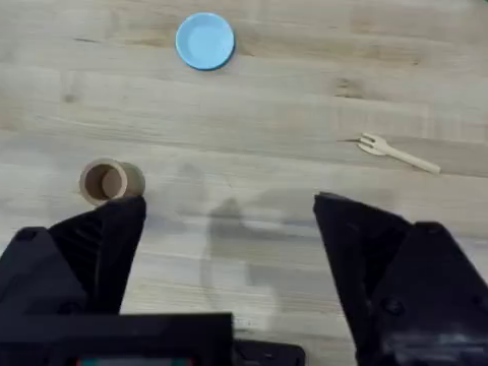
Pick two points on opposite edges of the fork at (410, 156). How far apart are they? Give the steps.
Physical size ≈ 11.3 cm
Edges: (359, 140), (439, 166)
Apparent size = sqrt((439 - 359)^2 + (166 - 140)^2) = 84 px
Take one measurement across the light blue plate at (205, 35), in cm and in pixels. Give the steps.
Physical size ≈ 7.8 cm
Edges: (176, 41), (234, 41)
Apparent size = 234 - 176 = 58 px
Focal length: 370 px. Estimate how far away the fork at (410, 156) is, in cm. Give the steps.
Depth = focal length * physical size / apparent size = 370 * 11.3 / 84 = 49.8 cm
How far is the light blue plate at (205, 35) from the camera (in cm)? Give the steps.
Depth = focal length * physical size / apparent size = 370 * 7.8 / 58 = 49.8 cm
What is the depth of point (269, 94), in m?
0.508
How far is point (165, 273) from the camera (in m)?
0.493
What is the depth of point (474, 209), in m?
0.497
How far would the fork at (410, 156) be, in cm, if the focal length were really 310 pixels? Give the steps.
Depth = focal length * physical size / apparent size = 310 * 11.3 / 84 = 41.7 cm
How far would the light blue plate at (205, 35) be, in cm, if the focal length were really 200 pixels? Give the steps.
Depth = focal length * physical size / apparent size = 200 * 7.8 / 58 = 26.9 cm
